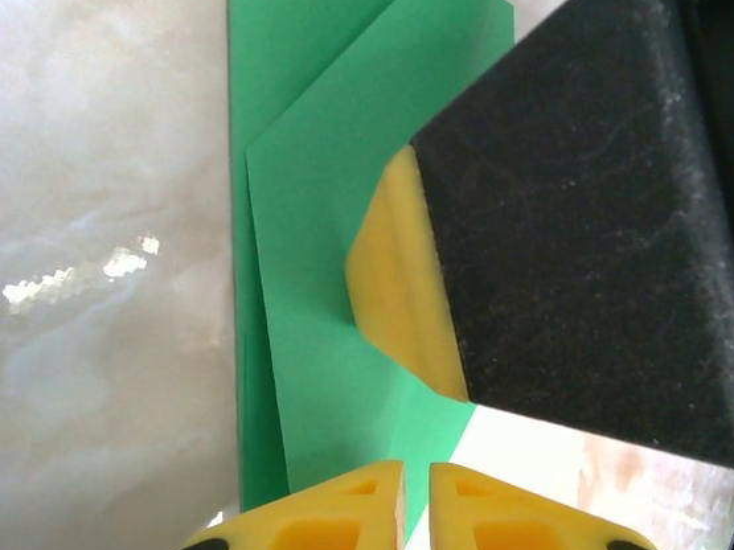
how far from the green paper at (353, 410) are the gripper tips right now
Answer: 2.9 cm
